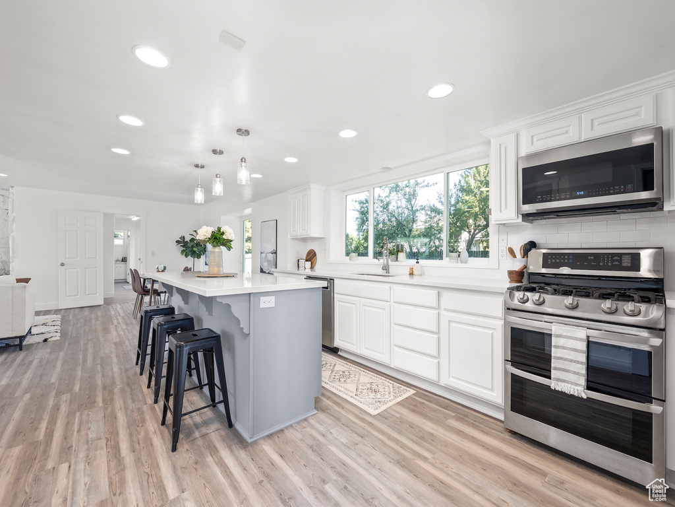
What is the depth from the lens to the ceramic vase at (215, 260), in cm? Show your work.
Opposite edges: (215, 246), (215, 274)
Actual span across the view ≈ 27.2 cm
Apparent span = 274 - 246 = 28 px
Focal length ≈ 310 px
Depth = focal length · actual span / apparent span = 310 · 27.2 / 28 = 301.1 cm
